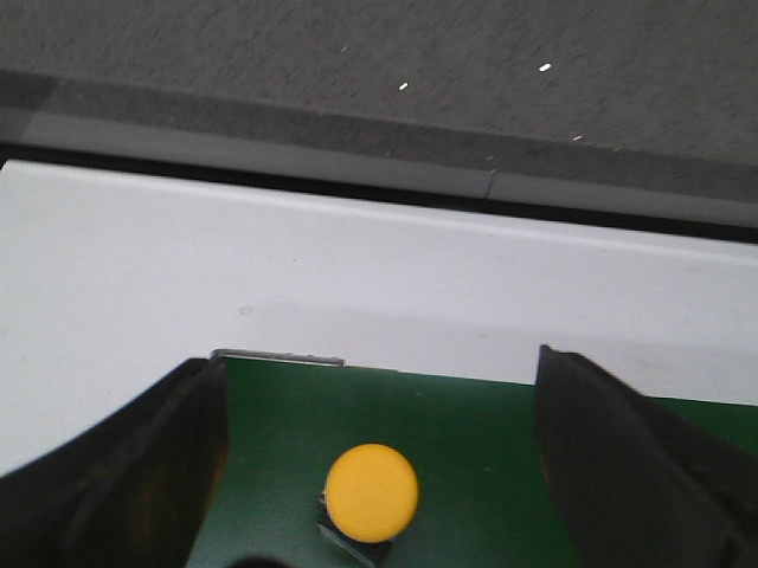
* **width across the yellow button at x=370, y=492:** 3.8 centimeters
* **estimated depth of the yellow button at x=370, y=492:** 23.5 centimeters
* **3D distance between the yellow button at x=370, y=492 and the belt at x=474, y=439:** 10.6 centimeters
